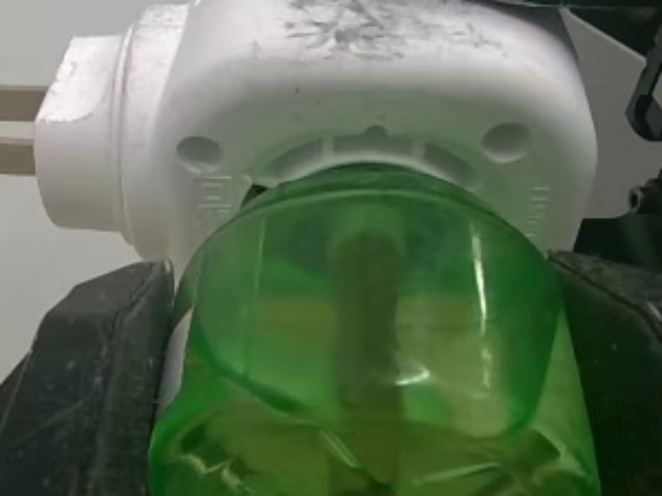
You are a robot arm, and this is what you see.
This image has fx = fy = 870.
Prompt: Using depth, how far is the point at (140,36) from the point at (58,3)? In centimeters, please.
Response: 19.8 centimeters

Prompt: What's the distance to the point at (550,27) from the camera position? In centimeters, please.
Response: 10.2 centimeters

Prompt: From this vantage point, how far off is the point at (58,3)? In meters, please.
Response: 0.278 meters

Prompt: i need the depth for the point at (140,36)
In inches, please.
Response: 4.0 inches

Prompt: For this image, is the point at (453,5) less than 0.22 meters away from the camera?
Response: Yes

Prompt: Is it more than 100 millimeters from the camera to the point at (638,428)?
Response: No

